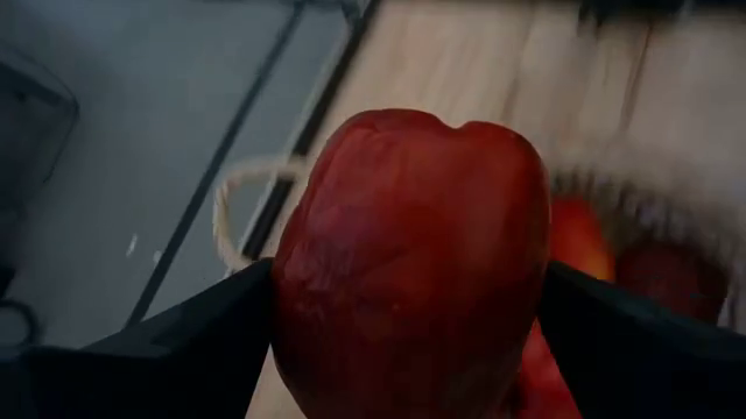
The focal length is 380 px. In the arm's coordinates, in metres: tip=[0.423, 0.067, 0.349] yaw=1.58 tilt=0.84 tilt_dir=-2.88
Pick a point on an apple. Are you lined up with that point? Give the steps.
Apple: at (407, 262)
Going straight down, the gripper lands at: (411, 278)
Gap right in the picture ≈ 0.006 m
Gap up in the picture ≈ -0.006 m (measured in the arm's xy plane; from this camera angle, the point appears above the landing spot)
Picture right, in the arm's axes = (cos(yaw), sin(yaw)) = (cos(1.58), sin(1.58)) = (-0.009, 1.000)
Picture up, in the arm's axes = (-sin(yaw), cos(yaw)) = (-1.000, -0.009)
Move = gap right * picture right + gap up * picture up = 0.006 * (-0.009, 1.000) + (-0.006) * (-1.000, -0.009) = (0.006, 0.006) m
Target = tip + move = (0.423, 0.067) + (0.006, 0.006) = (0.429, 0.073) m
Length of the move = sqrt(0.006^2 + 0.006^2) = 0.008 m
Lined up (within 0.02 m)? 0.008 < 0.02, so yes
